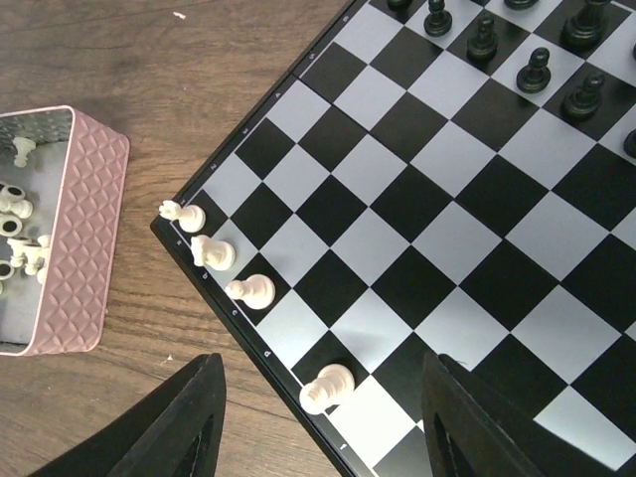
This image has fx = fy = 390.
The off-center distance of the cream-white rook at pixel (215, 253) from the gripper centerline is 2.4 in left.
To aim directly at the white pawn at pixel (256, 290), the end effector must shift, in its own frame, down.
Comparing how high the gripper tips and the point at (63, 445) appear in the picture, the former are higher.
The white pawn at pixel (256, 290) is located 4.9 in from the end effector's fingertips.
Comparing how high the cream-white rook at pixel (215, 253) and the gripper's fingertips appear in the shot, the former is higher.
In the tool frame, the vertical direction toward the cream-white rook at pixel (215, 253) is down.
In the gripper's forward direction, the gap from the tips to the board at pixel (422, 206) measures 4.9 in.
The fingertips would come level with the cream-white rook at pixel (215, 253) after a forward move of 5.0 in.
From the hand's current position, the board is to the right.
